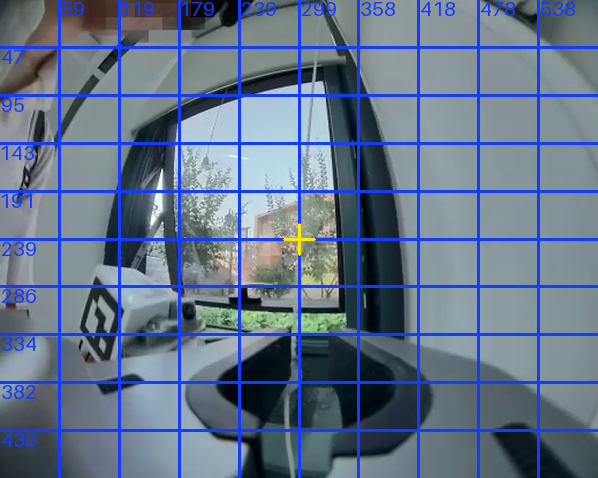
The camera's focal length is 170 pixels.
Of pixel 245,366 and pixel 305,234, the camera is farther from pixel 305,234.
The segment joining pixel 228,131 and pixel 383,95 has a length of 54.5 cm.
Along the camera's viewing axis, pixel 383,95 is 20.9 cm out.
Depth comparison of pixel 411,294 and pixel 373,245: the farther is pixel 373,245.
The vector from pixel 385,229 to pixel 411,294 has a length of 9.7 cm.
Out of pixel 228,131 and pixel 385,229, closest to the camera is pixel 385,229.
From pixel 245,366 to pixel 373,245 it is 23.4 cm.
